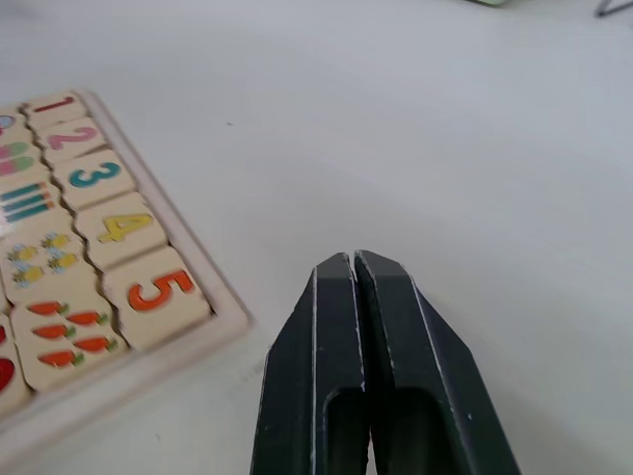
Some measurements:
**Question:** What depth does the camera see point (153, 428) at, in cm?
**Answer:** 11.3 cm

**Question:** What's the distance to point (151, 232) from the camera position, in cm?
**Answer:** 16.0 cm

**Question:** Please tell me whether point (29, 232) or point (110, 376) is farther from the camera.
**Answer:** point (29, 232)

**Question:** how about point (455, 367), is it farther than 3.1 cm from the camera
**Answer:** yes

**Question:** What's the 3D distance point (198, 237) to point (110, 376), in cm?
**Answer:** 6.1 cm

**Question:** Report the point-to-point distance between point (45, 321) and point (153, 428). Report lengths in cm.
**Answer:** 5.3 cm

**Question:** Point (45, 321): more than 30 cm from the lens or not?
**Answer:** no

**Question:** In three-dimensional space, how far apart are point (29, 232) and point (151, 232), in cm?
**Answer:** 4.8 cm

